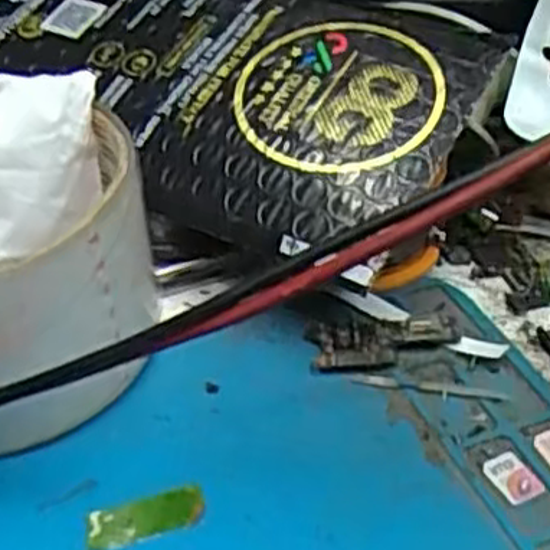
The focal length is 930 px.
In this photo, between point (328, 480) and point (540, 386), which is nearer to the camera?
point (328, 480)

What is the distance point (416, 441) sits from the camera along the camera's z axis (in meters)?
0.214

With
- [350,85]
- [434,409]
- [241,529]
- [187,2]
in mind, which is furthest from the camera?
[187,2]

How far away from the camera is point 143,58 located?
270mm

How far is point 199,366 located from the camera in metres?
0.233

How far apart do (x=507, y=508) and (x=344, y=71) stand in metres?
0.121

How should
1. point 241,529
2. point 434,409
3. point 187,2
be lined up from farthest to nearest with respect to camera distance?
point 187,2 > point 434,409 > point 241,529

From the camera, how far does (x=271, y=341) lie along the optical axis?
9.51 inches

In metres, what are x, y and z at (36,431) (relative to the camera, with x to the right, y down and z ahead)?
(-0.052, 0.034, 0.210)

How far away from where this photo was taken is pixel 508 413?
0.220 metres

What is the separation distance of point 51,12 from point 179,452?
15.7 centimetres

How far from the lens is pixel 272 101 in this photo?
0.822 feet

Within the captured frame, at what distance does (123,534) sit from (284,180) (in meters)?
0.094

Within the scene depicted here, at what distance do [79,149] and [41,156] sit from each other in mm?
11

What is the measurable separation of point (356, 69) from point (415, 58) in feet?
0.057

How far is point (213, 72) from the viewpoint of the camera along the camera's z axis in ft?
0.861

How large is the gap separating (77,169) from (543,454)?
0.128 metres

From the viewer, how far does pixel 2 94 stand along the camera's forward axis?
0.212m

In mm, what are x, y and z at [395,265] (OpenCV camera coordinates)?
(34, -3, 262)

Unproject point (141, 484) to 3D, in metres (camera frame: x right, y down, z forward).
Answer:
(-0.029, 0.045, 0.205)

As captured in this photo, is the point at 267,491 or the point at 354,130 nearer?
the point at 267,491

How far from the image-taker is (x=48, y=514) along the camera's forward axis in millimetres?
198

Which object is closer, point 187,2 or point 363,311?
point 363,311
